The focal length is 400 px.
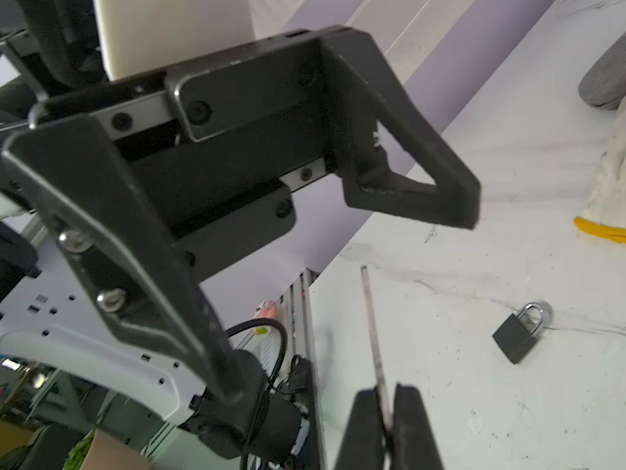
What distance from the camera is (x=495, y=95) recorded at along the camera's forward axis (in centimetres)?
57.2

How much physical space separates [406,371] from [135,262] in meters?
0.40

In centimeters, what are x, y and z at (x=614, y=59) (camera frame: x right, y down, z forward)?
(31.1, -16.8, 35.4)

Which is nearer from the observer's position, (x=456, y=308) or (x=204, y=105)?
(x=204, y=105)

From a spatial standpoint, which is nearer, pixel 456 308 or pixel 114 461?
pixel 456 308

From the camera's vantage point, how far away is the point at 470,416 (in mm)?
353

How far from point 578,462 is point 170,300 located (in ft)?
0.99

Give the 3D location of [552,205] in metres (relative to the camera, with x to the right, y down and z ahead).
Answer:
(0.246, -0.027, 0.382)

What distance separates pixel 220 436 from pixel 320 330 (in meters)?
0.21

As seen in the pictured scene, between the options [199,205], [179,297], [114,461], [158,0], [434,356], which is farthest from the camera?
[114,461]

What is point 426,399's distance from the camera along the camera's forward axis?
404 mm

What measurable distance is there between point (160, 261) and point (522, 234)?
39.4cm

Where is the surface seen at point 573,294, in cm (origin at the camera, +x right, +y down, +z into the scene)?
(22.1, 4.8, 32.0)

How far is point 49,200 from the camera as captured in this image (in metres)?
0.11

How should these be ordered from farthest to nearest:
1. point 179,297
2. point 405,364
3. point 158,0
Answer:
point 405,364
point 158,0
point 179,297

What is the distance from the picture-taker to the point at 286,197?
0.16 m

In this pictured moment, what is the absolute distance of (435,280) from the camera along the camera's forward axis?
1.574 feet

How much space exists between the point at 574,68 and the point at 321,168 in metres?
0.46

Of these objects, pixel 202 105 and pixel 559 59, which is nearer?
pixel 202 105

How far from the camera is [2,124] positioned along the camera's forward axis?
22.5 cm

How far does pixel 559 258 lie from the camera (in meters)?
0.35

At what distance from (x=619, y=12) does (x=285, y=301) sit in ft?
2.28

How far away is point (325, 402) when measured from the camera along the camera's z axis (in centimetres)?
53.6
